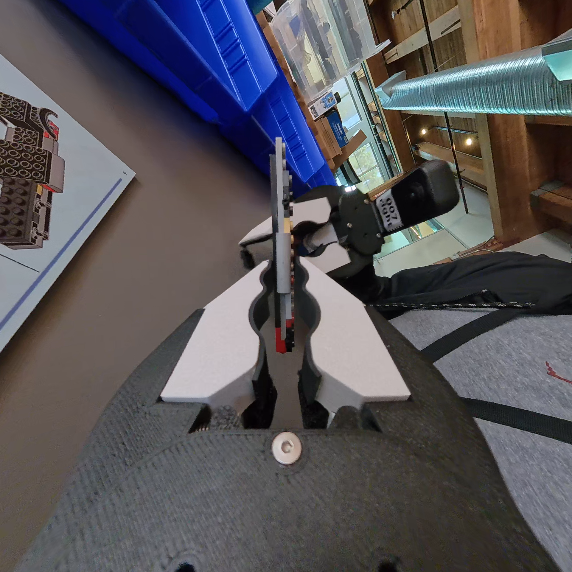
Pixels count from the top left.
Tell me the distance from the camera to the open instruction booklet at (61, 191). approximately 11.3 cm
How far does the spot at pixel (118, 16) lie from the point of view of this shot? approximately 16.7 cm
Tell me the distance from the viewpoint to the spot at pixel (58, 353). approximately 8.9 cm
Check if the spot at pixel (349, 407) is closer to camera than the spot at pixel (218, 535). no
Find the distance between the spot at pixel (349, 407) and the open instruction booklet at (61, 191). approximately 15.3 cm
